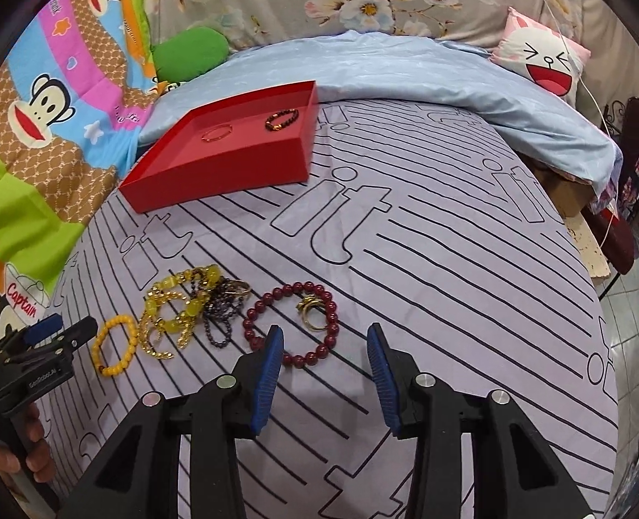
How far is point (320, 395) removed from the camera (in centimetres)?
13.6

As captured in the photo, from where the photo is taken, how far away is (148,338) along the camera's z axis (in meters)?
0.172

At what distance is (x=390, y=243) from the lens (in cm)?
19.2

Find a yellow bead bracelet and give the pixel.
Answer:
(115,344)

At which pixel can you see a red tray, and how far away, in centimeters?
[224,172], 23.7 centimeters

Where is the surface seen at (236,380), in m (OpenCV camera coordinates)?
(-0.027, 0.039, 0.074)

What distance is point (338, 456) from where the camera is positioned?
0.111 metres

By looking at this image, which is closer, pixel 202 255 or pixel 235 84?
pixel 202 255

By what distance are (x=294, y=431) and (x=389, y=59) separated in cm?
73.2

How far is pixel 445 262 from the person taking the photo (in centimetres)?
17.4

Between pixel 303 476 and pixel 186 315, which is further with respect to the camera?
pixel 186 315

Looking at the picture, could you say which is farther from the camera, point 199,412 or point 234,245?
point 234,245

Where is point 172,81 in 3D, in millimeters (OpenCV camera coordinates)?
(-581, -705, 709)

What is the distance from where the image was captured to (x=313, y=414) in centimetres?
12.9

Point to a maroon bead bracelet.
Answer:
[291, 322]

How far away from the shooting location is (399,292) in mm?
167

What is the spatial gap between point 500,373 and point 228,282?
0.202 m

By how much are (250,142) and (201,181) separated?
122mm

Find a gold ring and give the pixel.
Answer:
(311,314)

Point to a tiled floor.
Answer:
[632, 305]

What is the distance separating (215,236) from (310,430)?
18.1 centimetres

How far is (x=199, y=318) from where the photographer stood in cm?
17.8

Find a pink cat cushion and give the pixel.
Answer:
(545, 59)
